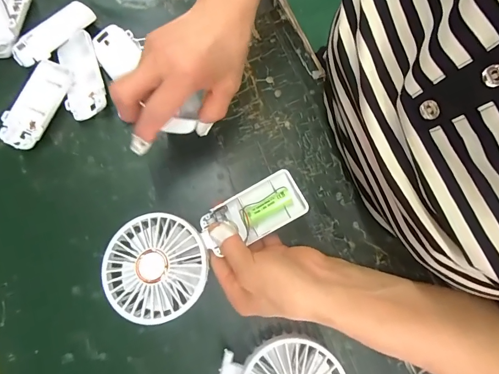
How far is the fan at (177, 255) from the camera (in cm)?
30.0
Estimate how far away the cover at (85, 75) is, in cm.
36.0
